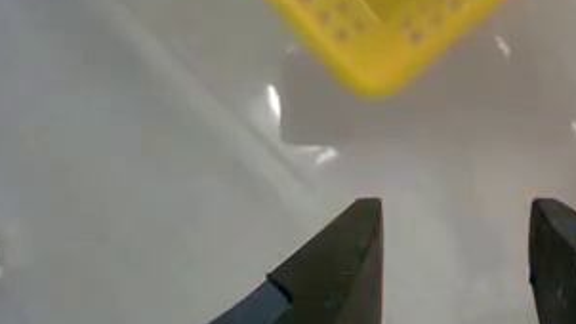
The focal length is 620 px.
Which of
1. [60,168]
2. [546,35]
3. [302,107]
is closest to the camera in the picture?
[546,35]

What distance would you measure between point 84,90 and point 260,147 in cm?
6.3

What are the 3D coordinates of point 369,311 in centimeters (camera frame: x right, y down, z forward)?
(1.1, 2.0, 8.6)

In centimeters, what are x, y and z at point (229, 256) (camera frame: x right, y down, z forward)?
(-2.0, 3.4, 23.4)

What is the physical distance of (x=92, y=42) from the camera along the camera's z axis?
227 mm

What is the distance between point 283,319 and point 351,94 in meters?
0.152

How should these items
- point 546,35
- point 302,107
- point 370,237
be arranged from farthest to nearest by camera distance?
1. point 302,107
2. point 546,35
3. point 370,237

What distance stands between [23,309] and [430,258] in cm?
15.1

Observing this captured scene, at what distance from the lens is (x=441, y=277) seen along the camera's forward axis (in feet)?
0.725

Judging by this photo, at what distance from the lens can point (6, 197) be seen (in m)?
0.245

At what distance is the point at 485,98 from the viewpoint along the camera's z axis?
20.4 cm

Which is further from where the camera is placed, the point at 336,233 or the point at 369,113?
the point at 369,113

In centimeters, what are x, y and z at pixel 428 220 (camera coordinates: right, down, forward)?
(5.0, 2.1, 21.7)

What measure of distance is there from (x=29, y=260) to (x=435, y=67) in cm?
16.3

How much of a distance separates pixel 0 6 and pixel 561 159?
0.199 meters

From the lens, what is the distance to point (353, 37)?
0.567 feet

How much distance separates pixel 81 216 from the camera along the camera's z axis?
0.793 ft

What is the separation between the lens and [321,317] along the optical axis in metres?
0.067

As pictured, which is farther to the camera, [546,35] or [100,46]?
[100,46]

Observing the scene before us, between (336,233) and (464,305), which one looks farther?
(464,305)

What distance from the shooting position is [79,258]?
0.245 metres

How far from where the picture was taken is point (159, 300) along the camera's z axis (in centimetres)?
24.3

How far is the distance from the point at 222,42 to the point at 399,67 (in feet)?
0.275
